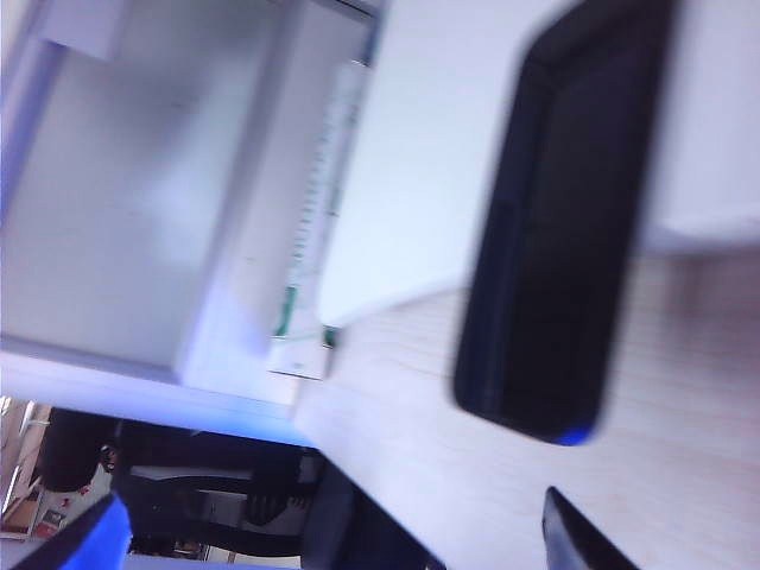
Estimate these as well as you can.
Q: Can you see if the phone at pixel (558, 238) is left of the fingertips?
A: no
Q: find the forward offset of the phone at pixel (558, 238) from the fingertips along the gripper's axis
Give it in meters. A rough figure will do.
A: 0.11 meters
